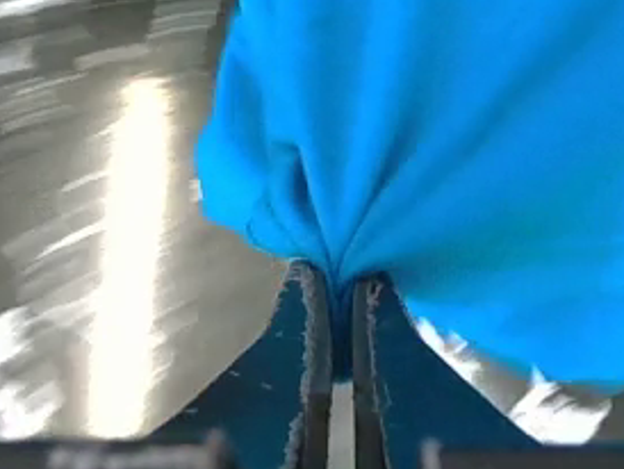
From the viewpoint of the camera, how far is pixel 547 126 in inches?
6.96

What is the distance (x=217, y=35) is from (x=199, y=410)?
0.604 feet

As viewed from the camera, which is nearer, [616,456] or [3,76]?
[616,456]

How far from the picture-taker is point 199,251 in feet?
0.890

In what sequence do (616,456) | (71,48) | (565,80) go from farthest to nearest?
(71,48), (565,80), (616,456)

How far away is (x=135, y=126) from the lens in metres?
0.267

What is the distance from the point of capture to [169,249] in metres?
0.272

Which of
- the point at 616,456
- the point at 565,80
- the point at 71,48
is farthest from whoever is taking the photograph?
the point at 71,48

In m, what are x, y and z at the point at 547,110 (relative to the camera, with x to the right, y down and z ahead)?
(0.047, -0.025, 0.176)

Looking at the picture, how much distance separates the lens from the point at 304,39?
19.6cm

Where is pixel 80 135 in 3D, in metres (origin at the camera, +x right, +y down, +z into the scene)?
(-0.069, -0.030, 0.270)

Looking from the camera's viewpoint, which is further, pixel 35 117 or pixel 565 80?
pixel 35 117

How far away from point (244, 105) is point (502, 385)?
11.6cm

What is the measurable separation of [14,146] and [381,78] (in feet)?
0.452

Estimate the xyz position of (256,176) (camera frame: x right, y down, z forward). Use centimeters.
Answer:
(-1.3, -1.4, 21.2)

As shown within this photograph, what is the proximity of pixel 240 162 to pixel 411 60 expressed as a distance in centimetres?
5.3

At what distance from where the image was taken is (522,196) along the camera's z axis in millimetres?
182

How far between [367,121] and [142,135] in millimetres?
100

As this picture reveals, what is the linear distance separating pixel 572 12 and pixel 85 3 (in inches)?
5.95

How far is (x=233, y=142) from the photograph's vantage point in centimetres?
21.5

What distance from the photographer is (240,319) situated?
0.273 metres

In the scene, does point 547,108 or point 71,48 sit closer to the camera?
point 547,108

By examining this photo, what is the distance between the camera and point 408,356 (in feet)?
0.334
